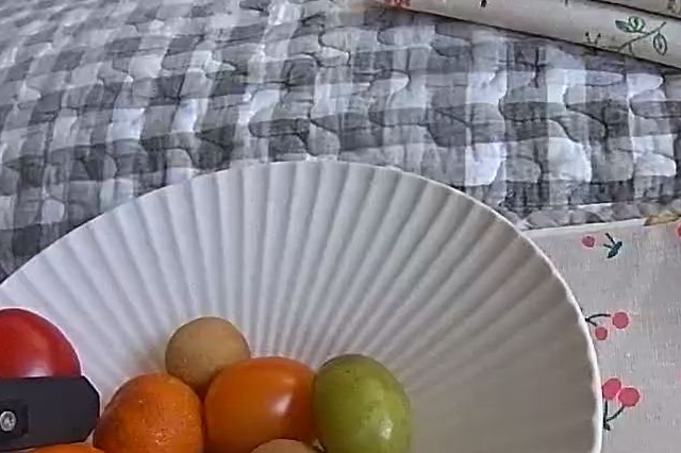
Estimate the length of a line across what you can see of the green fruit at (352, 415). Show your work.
Actual size ~ 2.6 cm
Opposite edges: (318, 431), (405, 393)
Size in pixels = sqrt((405 - 318)**2 + (431 - 393)**2) = 95 px
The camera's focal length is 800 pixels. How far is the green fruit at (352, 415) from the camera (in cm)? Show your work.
Distance = focal length * actual size / size in pixels = 800 * 2.6 / 95 = 21.9 cm
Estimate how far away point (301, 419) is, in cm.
22.2
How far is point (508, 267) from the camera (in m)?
0.234
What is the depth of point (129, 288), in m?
0.272
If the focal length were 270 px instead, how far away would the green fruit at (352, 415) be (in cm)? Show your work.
Distance = focal length * actual size / size in pixels = 270 * 2.6 / 95 = 7.4 cm
